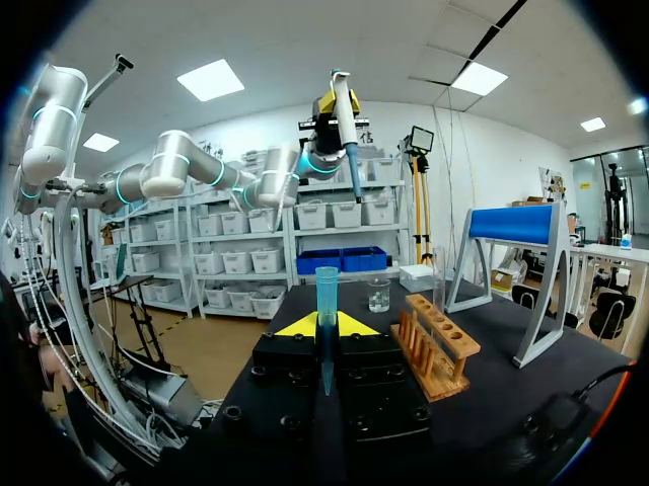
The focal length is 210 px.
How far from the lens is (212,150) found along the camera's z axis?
249.7 cm

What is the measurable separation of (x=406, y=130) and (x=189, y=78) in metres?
2.674

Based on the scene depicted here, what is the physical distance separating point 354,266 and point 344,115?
1735mm

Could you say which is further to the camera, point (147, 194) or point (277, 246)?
point (277, 246)

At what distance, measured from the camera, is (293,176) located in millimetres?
532

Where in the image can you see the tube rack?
(439, 350)

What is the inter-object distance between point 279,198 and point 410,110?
280.6 cm

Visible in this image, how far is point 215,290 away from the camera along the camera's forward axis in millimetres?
2116

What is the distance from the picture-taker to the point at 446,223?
2501 mm

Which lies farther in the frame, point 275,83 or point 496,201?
point 496,201

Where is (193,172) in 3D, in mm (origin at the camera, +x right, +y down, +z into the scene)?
(-429, -202, 557)

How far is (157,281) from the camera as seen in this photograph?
230.9 cm

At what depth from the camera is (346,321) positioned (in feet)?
0.349

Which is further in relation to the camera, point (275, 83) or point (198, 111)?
point (198, 111)

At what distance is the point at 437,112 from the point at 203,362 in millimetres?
3957

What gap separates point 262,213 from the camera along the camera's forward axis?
2.046 meters

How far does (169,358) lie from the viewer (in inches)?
47.25

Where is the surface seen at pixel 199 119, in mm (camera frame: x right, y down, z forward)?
(-1844, -1659, 2303)
